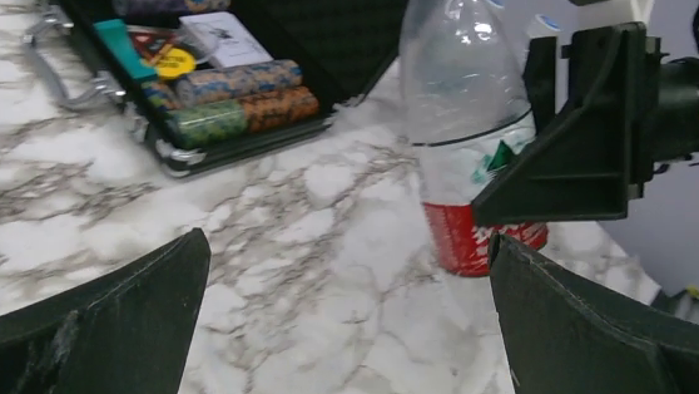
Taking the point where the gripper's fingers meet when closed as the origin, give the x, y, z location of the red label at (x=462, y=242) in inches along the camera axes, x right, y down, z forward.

[2.4, 0.6, 5.2]

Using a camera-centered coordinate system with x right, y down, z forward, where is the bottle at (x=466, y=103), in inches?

[2.0, -1.7, 10.0]

